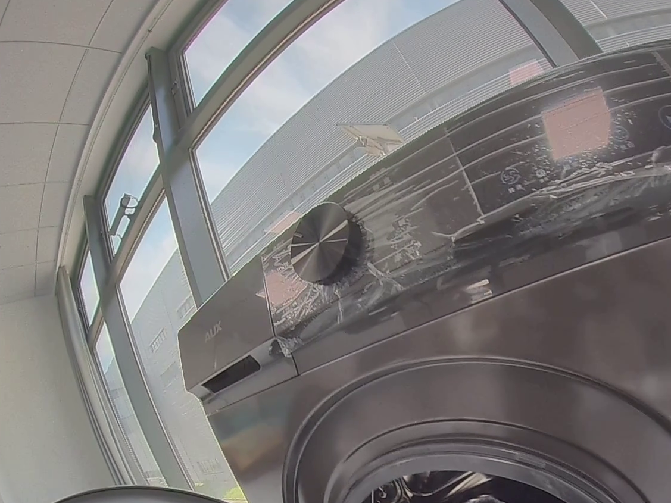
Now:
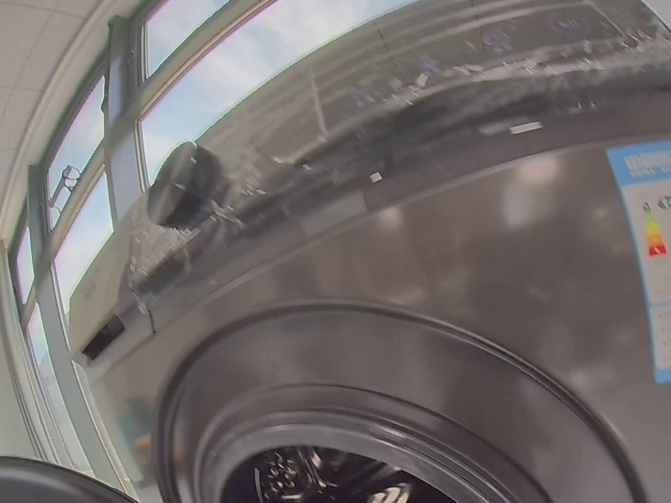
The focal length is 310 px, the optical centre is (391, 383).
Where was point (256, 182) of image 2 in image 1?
[417, 252]
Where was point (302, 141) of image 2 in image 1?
[457, 217]
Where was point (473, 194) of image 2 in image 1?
[604, 274]
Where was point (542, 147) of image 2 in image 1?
[656, 235]
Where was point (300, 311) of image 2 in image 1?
[454, 362]
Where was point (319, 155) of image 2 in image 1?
[477, 234]
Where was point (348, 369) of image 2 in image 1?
[495, 408]
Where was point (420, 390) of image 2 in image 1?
[555, 425]
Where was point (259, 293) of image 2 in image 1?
[416, 346]
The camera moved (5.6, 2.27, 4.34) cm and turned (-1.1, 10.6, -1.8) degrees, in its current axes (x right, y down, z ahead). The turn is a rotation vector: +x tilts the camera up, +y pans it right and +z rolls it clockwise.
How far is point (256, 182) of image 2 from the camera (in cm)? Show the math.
Same point in image 1: (417, 252)
Lens distortion: too large to triangulate
Depth ≈ 14.1 cm
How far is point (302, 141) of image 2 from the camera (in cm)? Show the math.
Same point in image 1: (457, 217)
Lens distortion: too large to triangulate
Depth ≈ 12.9 cm
